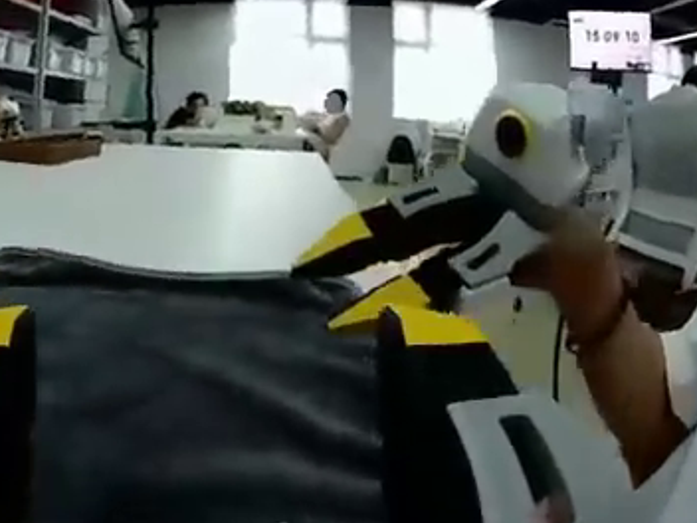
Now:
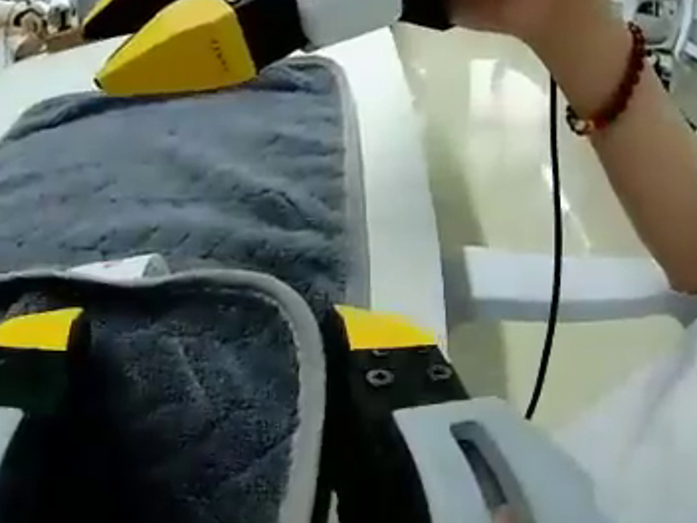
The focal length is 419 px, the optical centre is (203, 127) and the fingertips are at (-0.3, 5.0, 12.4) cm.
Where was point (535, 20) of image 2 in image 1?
[567, 285]
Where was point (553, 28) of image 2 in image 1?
[578, 290]
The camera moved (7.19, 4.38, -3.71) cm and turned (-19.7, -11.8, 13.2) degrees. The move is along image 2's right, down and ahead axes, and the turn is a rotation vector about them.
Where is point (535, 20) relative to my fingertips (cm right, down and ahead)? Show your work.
Match in image 1: (567, 285)
Lens distortion: too large to triangulate
Depth ≈ 14.1 cm
Right of the camera ≈ 15.1 cm
Down from the camera ≈ -4.8 cm
From the fingertips = (right, down, depth) − fingertips = (15.1, -4.8, 14.1) − (-0.3, 5.0, 12.4) = (15.4, -9.8, 1.7) cm
Between the fingers? no
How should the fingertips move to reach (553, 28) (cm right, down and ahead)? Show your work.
Match in image 1: (578, 290)
Lens distortion: too large to triangulate
Depth ≈ 13.6 cm
Right of the camera ≈ 15.8 cm
Down from the camera ≈ -4.5 cm
From the fingertips = (right, down, depth) − fingertips = (15.8, -4.5, 13.6) − (-0.3, 5.0, 12.4) = (16.1, -9.5, 1.2) cm
Between the fingers? no
